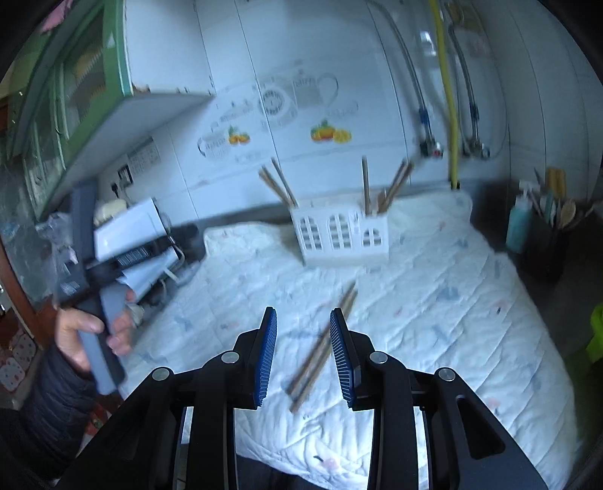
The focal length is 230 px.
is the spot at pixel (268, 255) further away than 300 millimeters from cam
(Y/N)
Y
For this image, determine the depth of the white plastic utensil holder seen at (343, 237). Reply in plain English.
450 millimeters from the camera.
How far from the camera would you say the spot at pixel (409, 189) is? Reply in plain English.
Approximately 518 millimeters.
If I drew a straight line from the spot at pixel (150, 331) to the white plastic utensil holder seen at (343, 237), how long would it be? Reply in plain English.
Roughly 473 millimeters.
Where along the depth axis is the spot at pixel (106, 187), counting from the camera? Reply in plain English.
It's roughly 723 millimeters from the lens.
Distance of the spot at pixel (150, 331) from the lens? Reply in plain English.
The depth is 429 millimeters.
